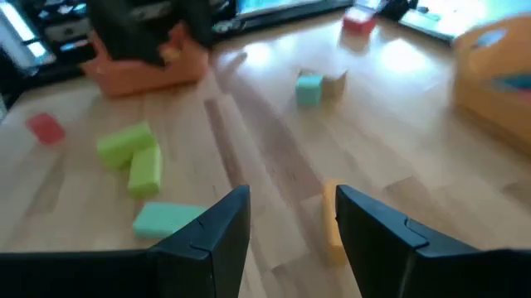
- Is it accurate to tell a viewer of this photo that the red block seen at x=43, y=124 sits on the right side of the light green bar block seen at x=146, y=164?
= no
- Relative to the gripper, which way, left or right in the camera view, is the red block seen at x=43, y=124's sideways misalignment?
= left
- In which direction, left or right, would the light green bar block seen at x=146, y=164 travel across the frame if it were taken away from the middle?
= left
